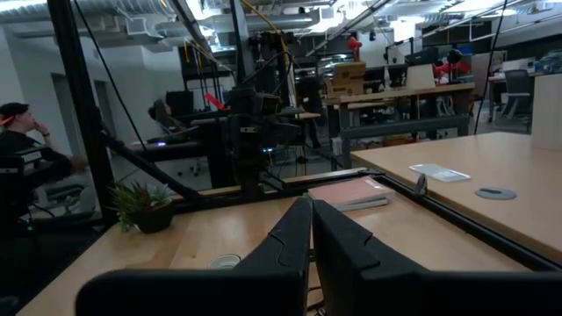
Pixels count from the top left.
Determine whether the spot at pixel column 319, row 32 or the spot at pixel column 523, row 258 is closer to the camera. Reply in plain English. -> I'd say the spot at pixel column 523, row 258.
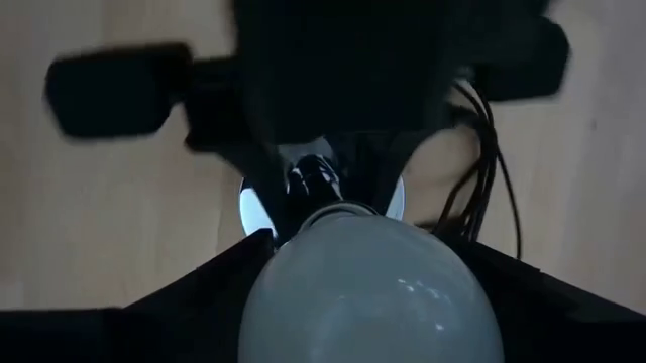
Determine whether the spot at pixel column 171, row 121 or the spot at pixel column 254, row 258 is closer to the camera. Reply in plain English. -> I'd say the spot at pixel column 254, row 258.
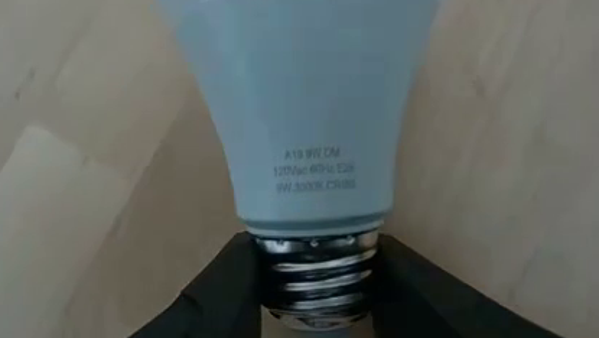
Determine whether the spot at pixel column 585, row 184 or the spot at pixel column 439, row 337 is closer to the camera. Reply in plain English. -> I'd say the spot at pixel column 439, row 337.
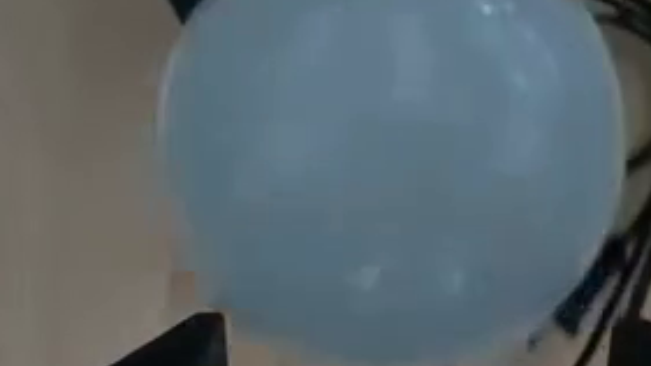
Determine whether the spot at pixel column 68, row 45 or the spot at pixel column 573, row 17 is closer to the camera. Reply in plain English. -> I'd say the spot at pixel column 573, row 17.
